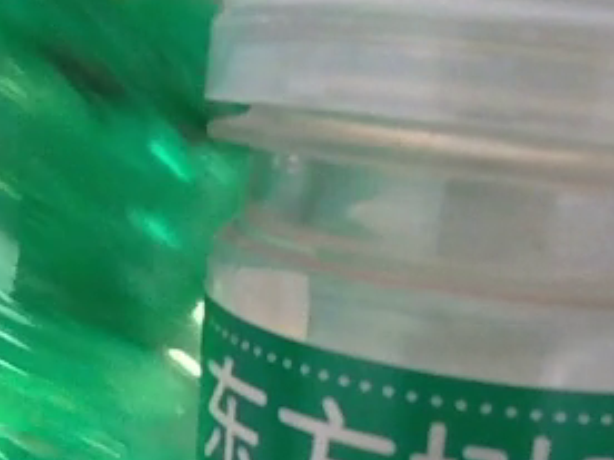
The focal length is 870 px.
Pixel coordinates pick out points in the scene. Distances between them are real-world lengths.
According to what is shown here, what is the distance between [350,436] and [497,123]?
0.091ft

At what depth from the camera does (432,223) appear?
0.070 metres

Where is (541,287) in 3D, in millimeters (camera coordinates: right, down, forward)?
(18, 5, 67)

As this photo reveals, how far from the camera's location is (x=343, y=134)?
0.074 metres

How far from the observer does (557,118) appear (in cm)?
7.1

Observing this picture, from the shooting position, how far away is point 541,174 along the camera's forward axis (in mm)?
69

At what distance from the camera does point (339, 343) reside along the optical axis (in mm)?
67

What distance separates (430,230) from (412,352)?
1.1 cm

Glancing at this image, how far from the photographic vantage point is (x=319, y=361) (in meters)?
0.067

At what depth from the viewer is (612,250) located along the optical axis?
69 mm

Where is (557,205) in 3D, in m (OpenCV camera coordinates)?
(0.020, -0.002, 0.069)

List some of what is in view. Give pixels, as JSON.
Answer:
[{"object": "clear bottle", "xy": [486, 347]}]

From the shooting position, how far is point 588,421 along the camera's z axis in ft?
0.205

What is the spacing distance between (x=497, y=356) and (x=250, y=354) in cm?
2.1
